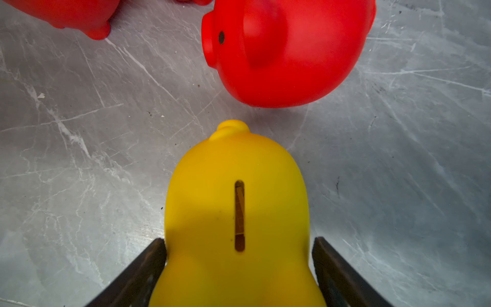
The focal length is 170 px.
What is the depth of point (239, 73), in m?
0.115
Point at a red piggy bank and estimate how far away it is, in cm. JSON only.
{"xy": [282, 49], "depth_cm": 9.8}
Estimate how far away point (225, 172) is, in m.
0.090
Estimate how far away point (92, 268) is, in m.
0.175
